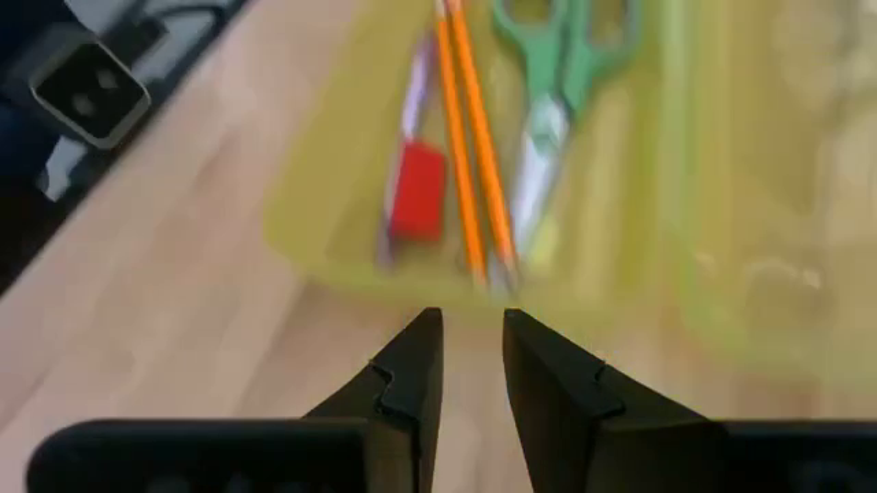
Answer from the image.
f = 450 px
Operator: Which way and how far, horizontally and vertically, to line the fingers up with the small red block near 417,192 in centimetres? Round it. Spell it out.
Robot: left by two centimetres, then up by one centimetre
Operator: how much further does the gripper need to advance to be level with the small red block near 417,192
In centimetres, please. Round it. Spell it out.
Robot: nine centimetres
